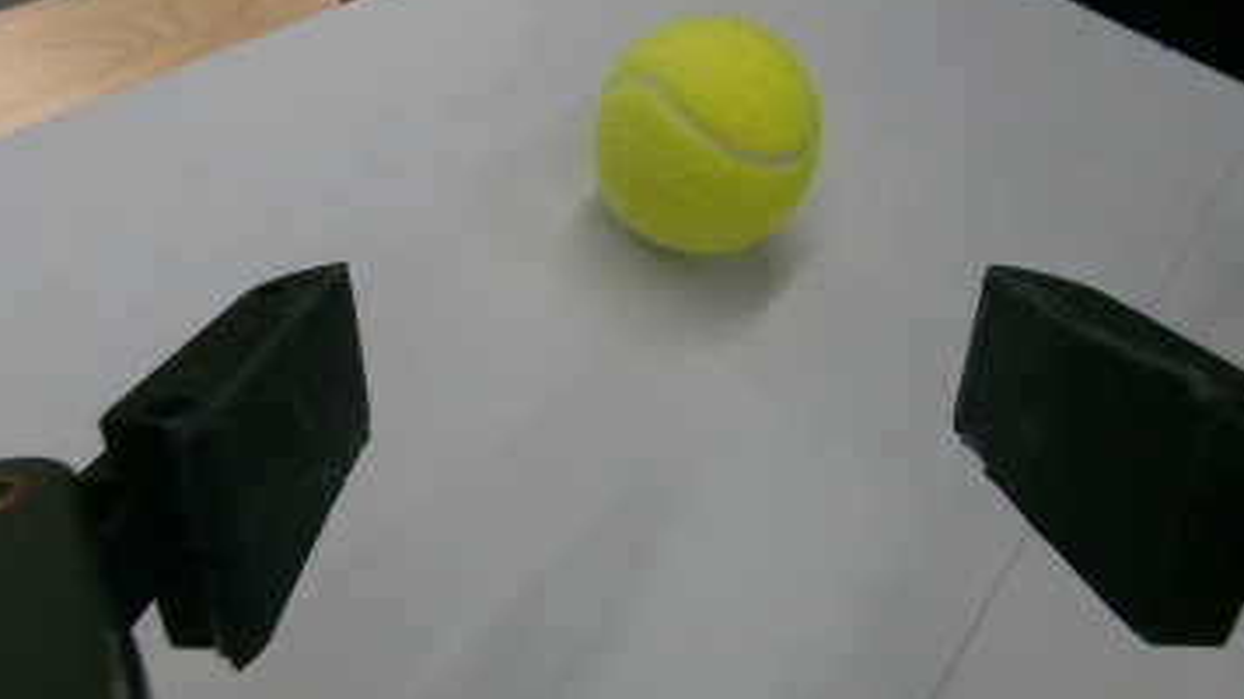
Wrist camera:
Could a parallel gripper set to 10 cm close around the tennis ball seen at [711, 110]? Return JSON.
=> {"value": true}
